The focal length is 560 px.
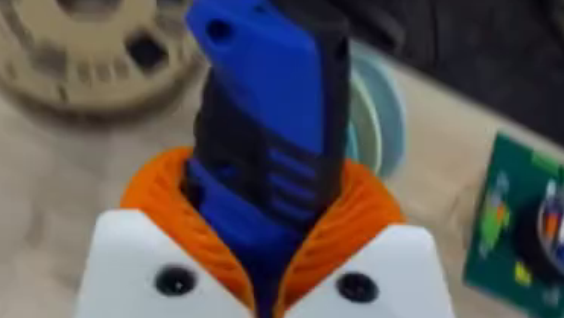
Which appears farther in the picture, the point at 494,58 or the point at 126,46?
the point at 494,58

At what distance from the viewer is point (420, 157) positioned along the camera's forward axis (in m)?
0.569

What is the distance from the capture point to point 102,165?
472 millimetres

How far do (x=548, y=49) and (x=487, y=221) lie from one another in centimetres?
138.9

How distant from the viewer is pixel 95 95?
41.6 cm

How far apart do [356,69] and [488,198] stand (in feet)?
0.733

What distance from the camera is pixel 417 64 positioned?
157.3 cm

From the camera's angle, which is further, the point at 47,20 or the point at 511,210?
the point at 511,210

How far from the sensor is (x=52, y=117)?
465 mm

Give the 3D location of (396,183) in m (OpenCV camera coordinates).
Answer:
(0.110, 0.023, 0.554)

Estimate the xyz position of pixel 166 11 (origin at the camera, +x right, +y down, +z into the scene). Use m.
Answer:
(-0.095, -0.122, 0.447)

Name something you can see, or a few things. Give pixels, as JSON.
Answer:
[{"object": "blue screwdriver", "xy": [265, 120]}]

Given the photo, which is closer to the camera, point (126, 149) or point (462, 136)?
point (126, 149)

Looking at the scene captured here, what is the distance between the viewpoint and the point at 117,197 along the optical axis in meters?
0.470

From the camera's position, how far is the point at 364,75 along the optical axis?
0.432 m

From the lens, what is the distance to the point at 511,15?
1.723 metres

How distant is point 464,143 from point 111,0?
1.233 feet
